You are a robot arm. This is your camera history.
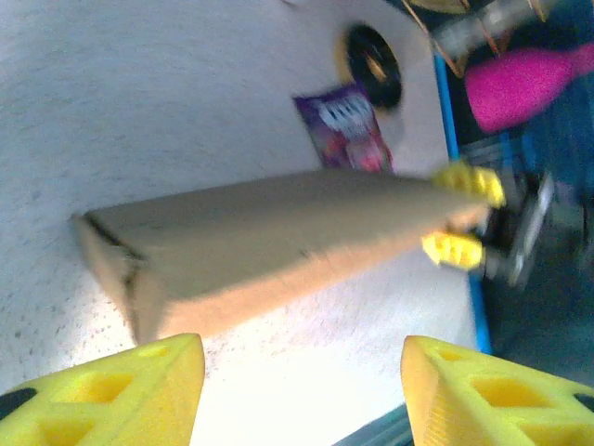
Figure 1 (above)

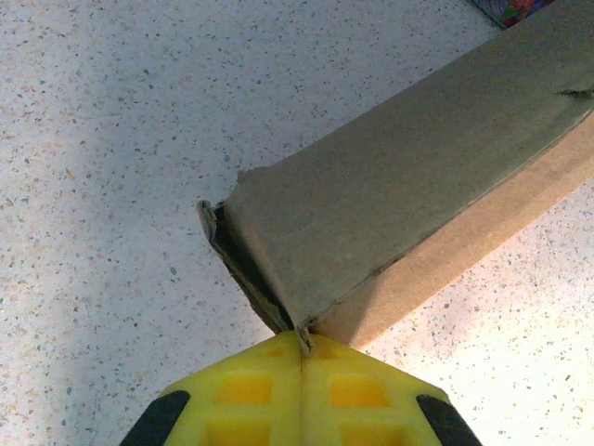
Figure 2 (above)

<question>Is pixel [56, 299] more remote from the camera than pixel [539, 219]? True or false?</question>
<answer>False.</answer>
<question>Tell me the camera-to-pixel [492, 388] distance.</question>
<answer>10.3 inches, roughly.</answer>
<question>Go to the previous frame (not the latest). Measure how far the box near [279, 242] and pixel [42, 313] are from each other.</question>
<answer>It comes to 8.1 inches.</answer>
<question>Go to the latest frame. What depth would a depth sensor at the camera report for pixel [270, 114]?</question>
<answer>Looks like 10.4 inches.</answer>
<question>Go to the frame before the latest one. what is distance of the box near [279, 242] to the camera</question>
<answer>About 7.9 inches.</answer>
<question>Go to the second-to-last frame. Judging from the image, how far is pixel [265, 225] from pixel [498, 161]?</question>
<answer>27.3 inches or so.</answer>
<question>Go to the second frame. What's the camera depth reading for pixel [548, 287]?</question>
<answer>Depth: 11.0 inches.</answer>
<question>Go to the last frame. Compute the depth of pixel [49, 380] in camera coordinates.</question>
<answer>It's 8.7 inches away.</answer>
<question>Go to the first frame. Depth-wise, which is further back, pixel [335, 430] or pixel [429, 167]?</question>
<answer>I'd go with pixel [429, 167].</answer>
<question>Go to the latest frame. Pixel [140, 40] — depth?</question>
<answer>About 10.1 inches.</answer>
